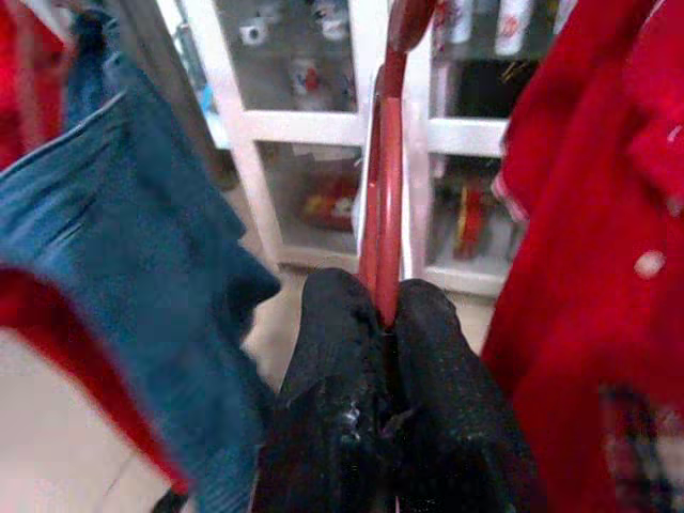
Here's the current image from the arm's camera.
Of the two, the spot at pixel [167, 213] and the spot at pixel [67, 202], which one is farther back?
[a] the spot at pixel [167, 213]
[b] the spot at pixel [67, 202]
a
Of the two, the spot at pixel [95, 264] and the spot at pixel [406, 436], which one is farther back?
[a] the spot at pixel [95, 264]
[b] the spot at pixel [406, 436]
a
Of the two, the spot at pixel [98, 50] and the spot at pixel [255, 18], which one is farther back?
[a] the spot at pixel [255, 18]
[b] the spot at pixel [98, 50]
a
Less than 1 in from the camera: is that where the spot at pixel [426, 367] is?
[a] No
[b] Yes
a
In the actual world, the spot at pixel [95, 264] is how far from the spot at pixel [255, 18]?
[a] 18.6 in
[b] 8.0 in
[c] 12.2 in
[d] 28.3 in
d
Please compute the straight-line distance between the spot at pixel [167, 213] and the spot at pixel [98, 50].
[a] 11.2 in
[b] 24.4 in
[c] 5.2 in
c
